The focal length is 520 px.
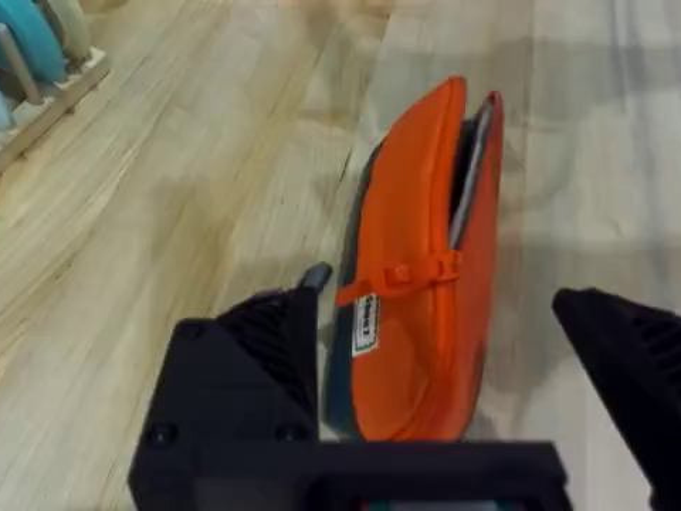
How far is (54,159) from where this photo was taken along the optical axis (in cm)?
32.8

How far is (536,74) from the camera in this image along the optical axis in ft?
1.559

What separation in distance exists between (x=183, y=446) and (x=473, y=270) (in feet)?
0.591

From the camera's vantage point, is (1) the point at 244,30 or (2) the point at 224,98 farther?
(1) the point at 244,30

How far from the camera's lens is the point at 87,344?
0.275m

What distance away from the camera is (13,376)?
0.259m

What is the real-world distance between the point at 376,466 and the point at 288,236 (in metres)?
0.253

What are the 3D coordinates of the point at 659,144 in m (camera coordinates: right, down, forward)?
(0.276, -0.096, 0.460)

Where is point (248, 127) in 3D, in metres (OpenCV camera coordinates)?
(-0.067, -0.093, 0.375)

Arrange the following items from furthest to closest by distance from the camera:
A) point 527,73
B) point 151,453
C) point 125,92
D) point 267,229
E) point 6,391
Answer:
point 527,73
point 125,92
point 267,229
point 6,391
point 151,453

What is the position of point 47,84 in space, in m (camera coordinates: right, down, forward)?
(-0.192, -0.112, 0.332)

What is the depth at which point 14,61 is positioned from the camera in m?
0.299

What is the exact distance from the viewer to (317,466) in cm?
9.1

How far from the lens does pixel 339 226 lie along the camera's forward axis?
0.348 metres

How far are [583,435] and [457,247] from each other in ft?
0.520

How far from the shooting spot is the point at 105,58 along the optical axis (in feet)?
1.194

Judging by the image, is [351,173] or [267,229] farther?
[351,173]

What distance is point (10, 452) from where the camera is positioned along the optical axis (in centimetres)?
24.3

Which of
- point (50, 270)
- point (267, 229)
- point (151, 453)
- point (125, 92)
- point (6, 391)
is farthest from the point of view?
point (125, 92)

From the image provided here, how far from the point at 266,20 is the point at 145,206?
0.211m

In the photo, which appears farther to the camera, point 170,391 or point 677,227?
point 677,227

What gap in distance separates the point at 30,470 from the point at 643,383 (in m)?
0.259

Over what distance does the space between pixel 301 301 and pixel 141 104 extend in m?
0.273
